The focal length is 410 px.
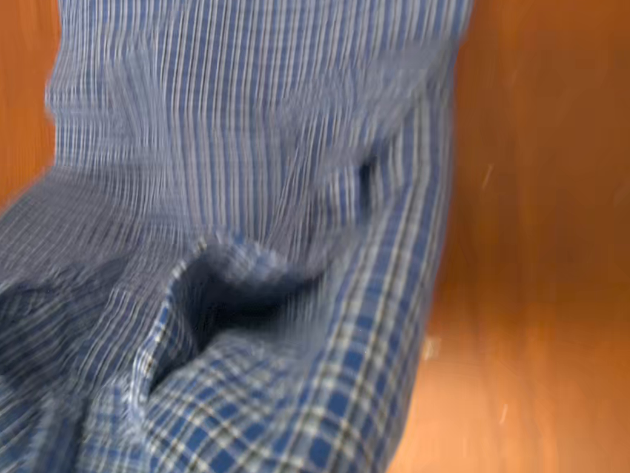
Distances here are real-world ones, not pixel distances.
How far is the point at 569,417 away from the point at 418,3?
7.07 inches

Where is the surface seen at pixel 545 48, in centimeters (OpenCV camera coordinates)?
(8.9, -7.1, 20.3)

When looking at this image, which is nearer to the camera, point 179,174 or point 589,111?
point 589,111

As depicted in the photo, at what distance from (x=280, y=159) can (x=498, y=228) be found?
4.10 inches

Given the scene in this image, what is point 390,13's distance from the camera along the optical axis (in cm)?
21.8

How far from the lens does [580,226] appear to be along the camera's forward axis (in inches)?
7.73

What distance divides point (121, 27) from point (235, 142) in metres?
0.110

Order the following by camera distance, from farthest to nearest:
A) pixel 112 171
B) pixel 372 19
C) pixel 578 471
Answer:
pixel 112 171 → pixel 372 19 → pixel 578 471

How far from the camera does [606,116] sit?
0.197 meters

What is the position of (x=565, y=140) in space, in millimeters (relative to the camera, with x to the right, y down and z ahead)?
(96, -35, 199)

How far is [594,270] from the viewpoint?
0.637ft

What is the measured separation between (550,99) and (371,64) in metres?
0.074

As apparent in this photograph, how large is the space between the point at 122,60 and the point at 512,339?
25.7 cm

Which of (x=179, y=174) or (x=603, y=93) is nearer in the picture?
(x=603, y=93)

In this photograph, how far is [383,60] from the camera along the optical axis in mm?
216

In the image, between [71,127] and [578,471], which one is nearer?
[578,471]

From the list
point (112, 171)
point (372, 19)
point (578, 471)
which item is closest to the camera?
point (578, 471)

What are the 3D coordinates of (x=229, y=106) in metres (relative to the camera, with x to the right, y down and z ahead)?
(-0.051, -0.070, 0.235)

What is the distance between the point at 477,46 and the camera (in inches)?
8.18

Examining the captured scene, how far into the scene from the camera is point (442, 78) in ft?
0.671

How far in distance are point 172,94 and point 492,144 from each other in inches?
6.61

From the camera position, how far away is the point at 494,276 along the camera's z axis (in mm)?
201

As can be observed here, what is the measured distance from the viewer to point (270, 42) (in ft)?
0.766
